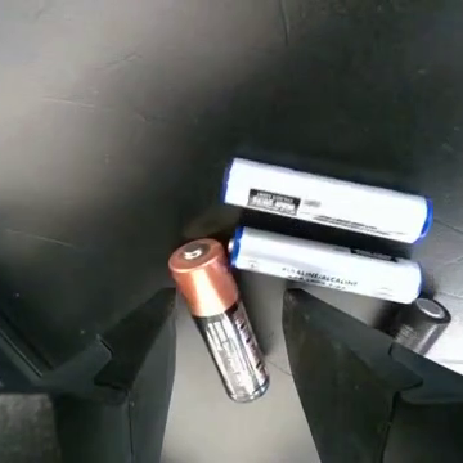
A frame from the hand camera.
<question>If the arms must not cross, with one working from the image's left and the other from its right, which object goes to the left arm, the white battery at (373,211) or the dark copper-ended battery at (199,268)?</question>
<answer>The dark copper-ended battery.</answer>
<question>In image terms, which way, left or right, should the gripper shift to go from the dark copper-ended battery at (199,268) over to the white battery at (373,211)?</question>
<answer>Right.</answer>
